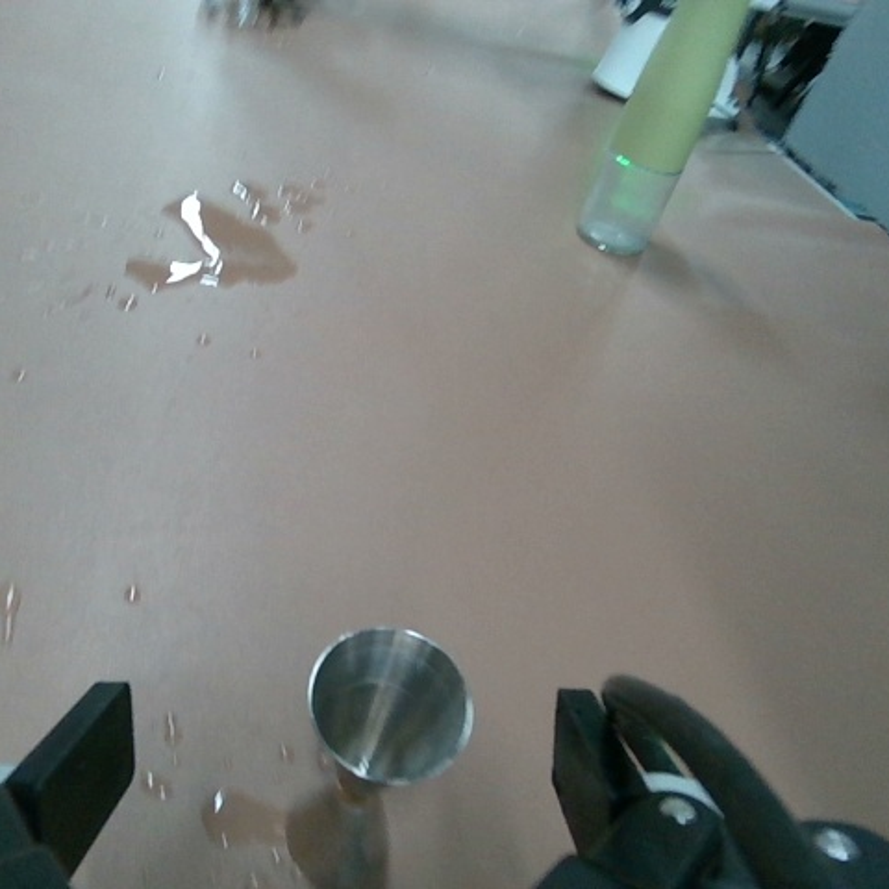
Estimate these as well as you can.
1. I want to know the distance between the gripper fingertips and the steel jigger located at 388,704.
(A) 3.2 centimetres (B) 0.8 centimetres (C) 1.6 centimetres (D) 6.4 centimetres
D
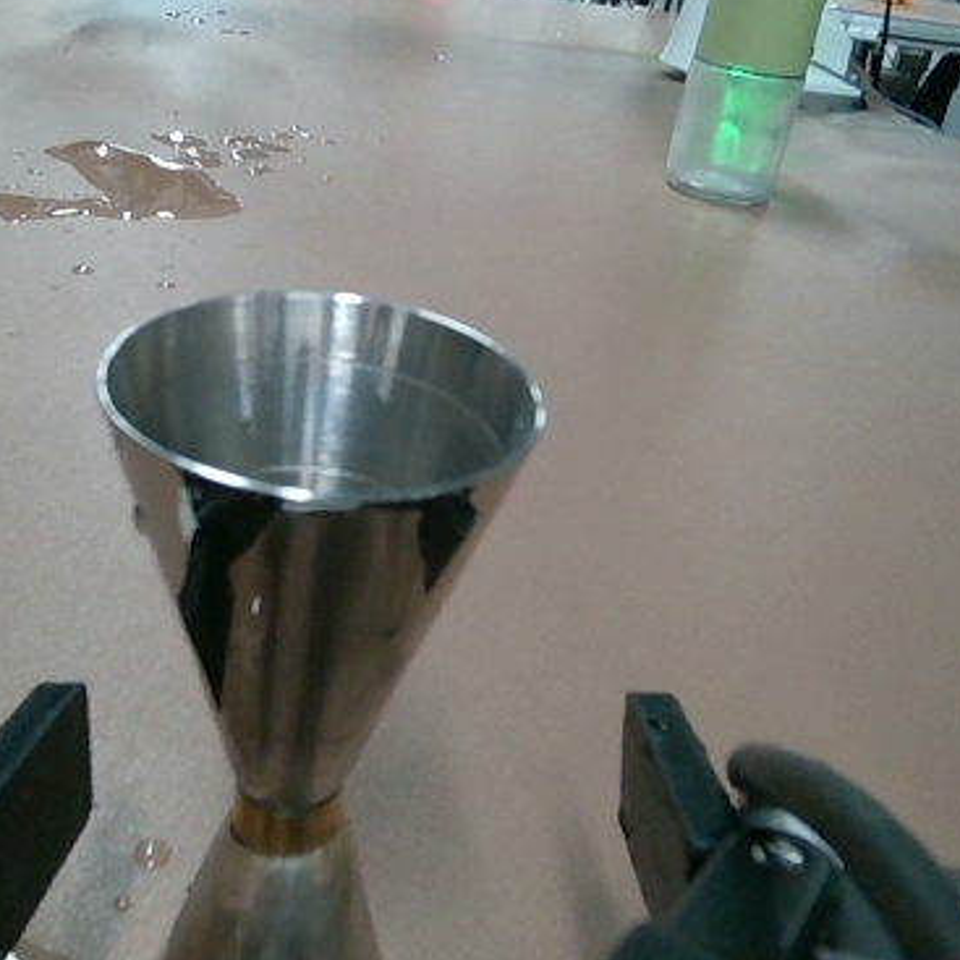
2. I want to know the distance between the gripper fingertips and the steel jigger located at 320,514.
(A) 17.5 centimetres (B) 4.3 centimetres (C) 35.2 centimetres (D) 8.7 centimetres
D
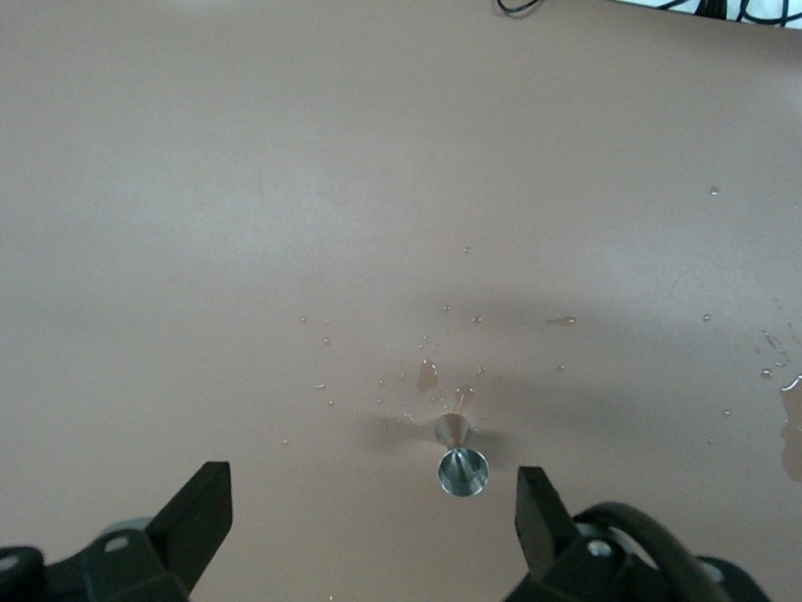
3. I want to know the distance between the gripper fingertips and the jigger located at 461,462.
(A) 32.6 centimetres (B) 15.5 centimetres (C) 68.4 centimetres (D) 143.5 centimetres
A
